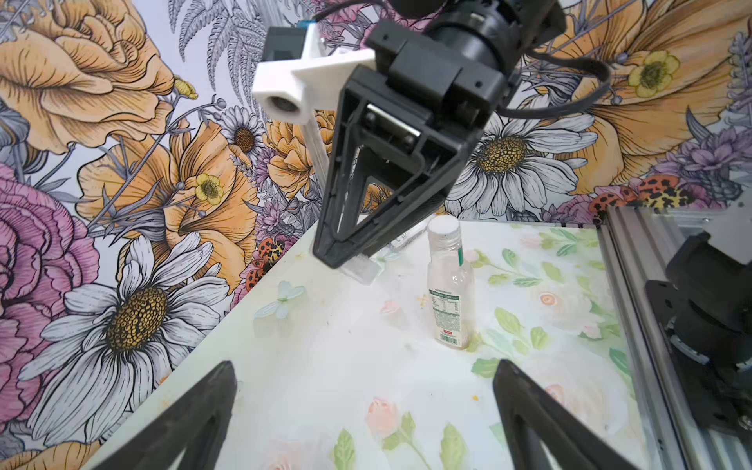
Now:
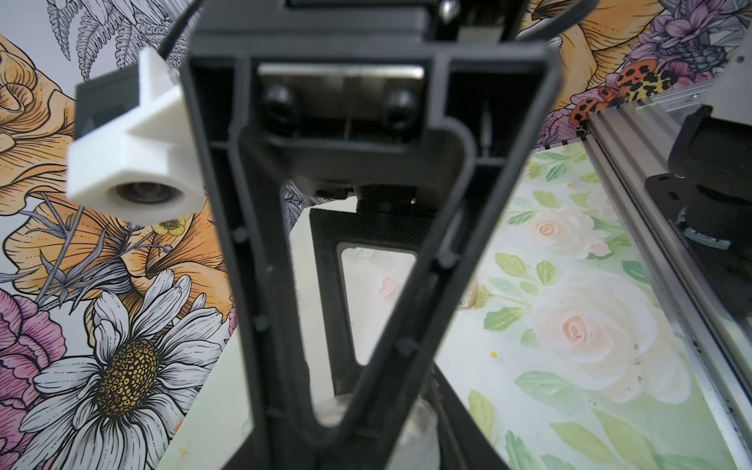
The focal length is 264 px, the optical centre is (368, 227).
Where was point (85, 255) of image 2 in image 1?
[136, 199]
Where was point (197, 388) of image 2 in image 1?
[190, 348]
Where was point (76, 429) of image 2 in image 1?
[83, 351]
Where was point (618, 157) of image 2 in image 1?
[626, 254]
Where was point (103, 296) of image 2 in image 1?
[140, 239]
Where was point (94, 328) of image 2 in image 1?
[125, 265]
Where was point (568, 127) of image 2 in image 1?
[586, 212]
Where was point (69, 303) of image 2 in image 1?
[112, 237]
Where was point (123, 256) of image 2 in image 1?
[165, 209]
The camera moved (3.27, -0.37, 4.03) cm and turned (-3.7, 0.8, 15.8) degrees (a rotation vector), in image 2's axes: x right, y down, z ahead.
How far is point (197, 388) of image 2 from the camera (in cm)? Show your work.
Same point in image 1: (190, 348)
Lens distortion: small, but non-square pixels can throw off triangulation
Depth ≈ 52.5 cm
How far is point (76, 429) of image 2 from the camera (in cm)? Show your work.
Same point in image 1: (83, 351)
Lens distortion: small, but non-square pixels can throw off triangulation
Depth ≈ 37.9 cm
